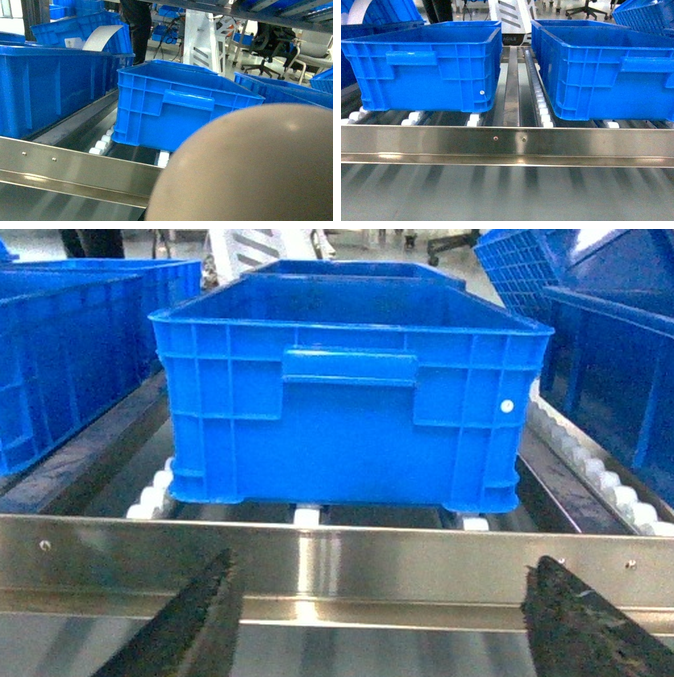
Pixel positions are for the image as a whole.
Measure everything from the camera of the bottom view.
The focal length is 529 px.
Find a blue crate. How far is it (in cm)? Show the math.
Location: (342, 392)
Opposite edges: (166, 378), (528, 391)
Span in pixels = √((528 − 166)² + (391 − 378)²) = 362 px
Physical span ≈ 29.3 cm
Distance = focal length × physical span / span in pixels = 529 × 29.3 / 362 = 42.8 cm
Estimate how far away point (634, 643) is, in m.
0.07
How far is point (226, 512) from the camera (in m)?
0.49
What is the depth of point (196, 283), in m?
1.12
